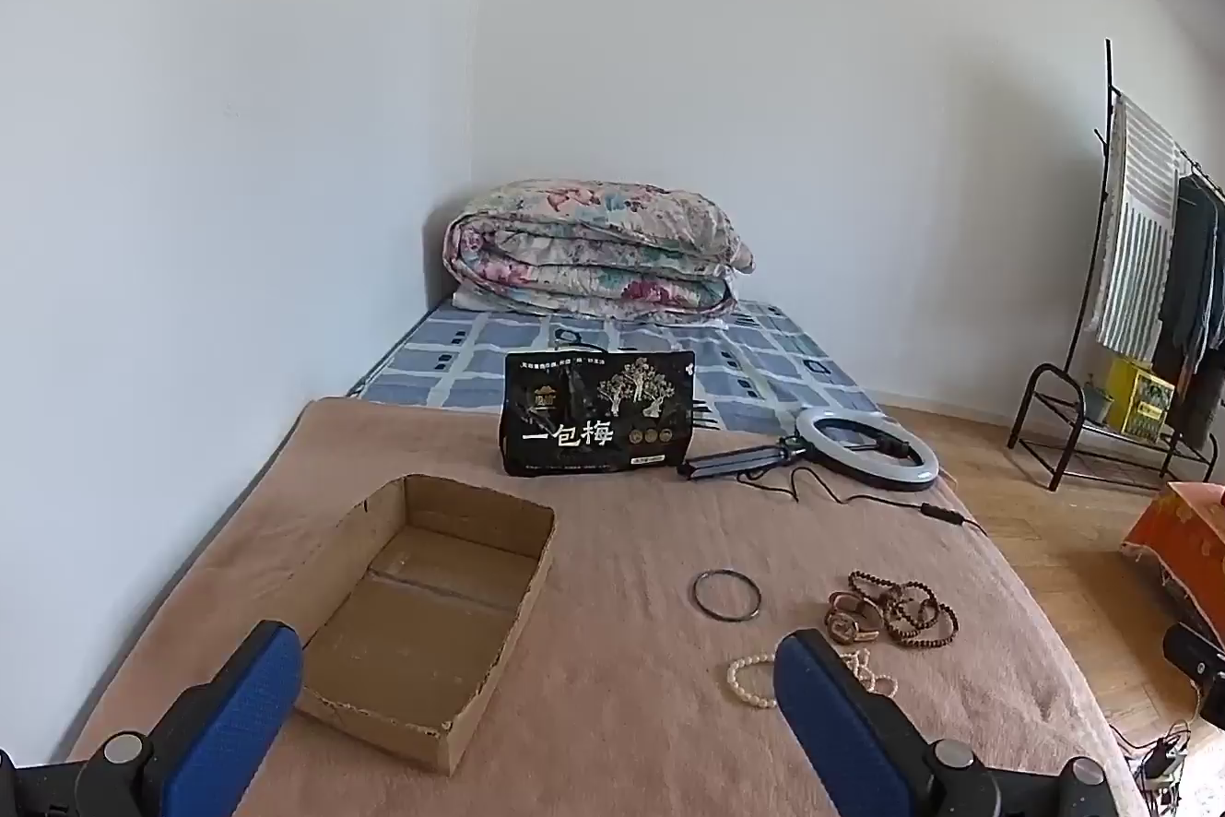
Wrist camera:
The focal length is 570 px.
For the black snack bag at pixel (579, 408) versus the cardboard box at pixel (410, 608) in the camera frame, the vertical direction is up.
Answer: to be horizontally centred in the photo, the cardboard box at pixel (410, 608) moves right.
